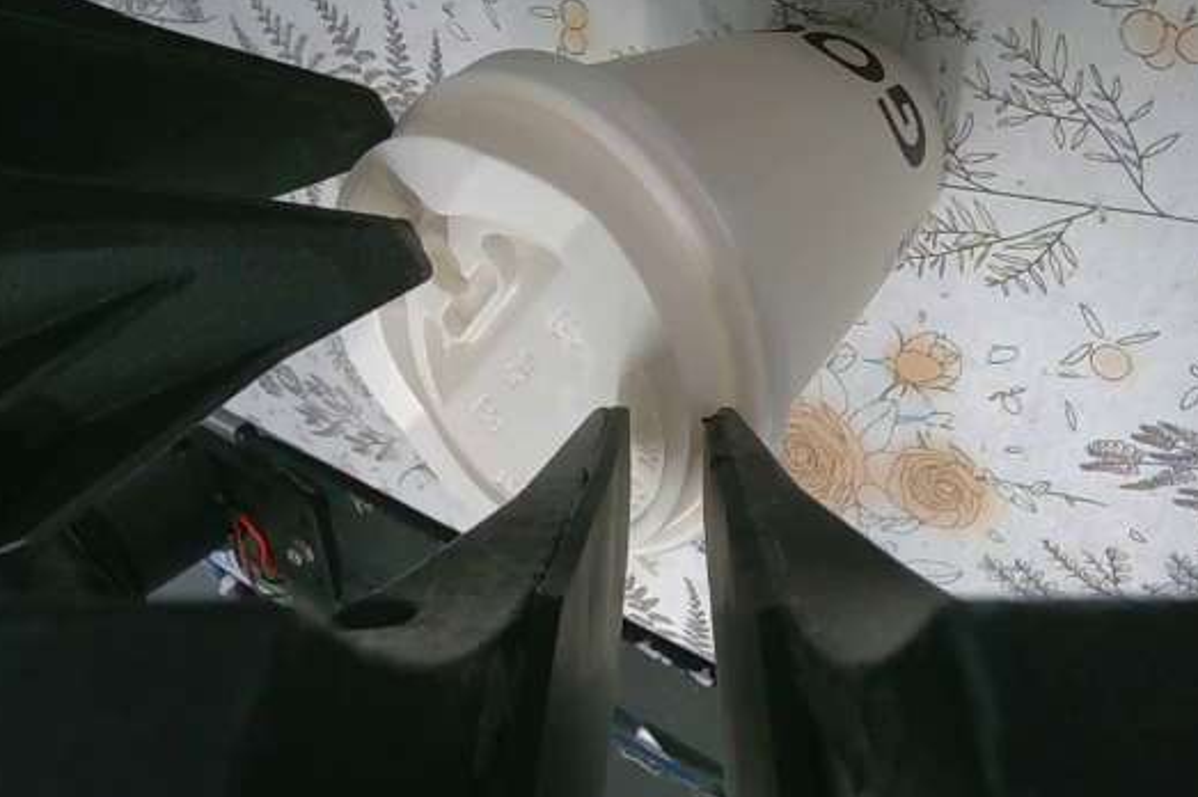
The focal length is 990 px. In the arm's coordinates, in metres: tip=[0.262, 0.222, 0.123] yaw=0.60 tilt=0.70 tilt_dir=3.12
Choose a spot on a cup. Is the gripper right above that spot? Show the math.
Cup: at (665, 202)
Where the gripper would land: (666, 417)
Offset right in the image: about -0.004 m
Offset up in the image: about 0.031 m
Image right, in the arm's axes = (cos(yaw), sin(yaw)) = (cos(0.60), sin(0.60)) = (0.825, 0.565)
Image up, in the arm's axes = (-sin(yaw), cos(yaw)) = (-0.565, 0.825)
Move = offset right * image right + offset up * image up = -0.004 * (0.825, 0.565) + 0.031 * (-0.565, 0.825) = (-0.021, 0.023) m
New position = tip + move = (0.262, 0.222) + (-0.021, 0.023) = (0.241, 0.245) m
Distance to move = sqrt((-0.021)^2 + 0.023^2) = 0.031 m
Lined up (within 0.02 m)? 0.031 >= 0.02, so no
